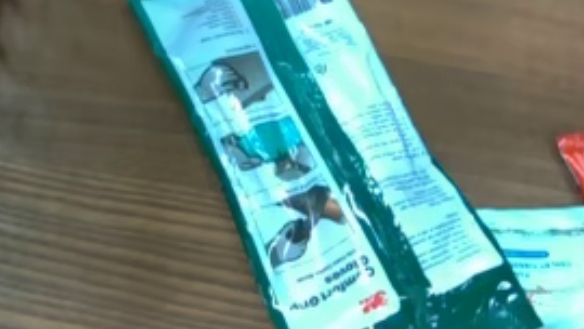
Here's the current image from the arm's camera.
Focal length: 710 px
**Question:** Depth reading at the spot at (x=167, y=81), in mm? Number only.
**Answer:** 428

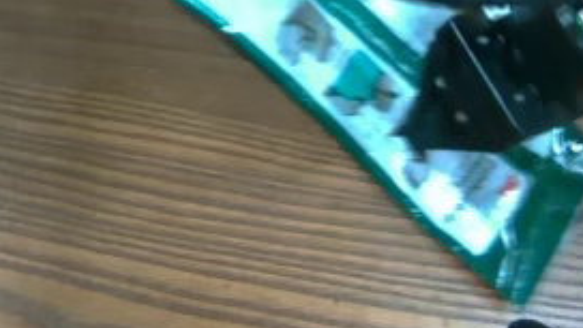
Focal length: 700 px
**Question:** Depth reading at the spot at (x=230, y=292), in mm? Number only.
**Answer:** 386

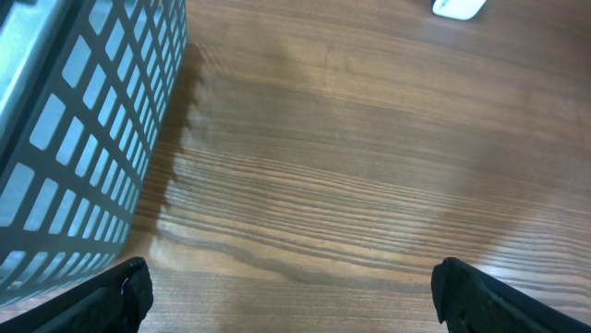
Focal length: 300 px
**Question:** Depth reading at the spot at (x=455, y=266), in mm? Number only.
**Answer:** 88

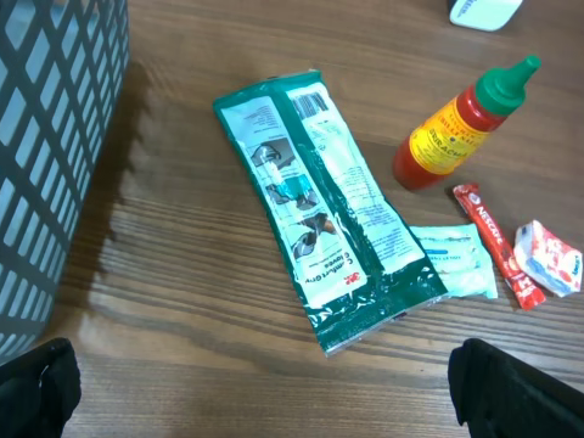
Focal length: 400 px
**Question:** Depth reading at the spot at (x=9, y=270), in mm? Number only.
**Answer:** 225

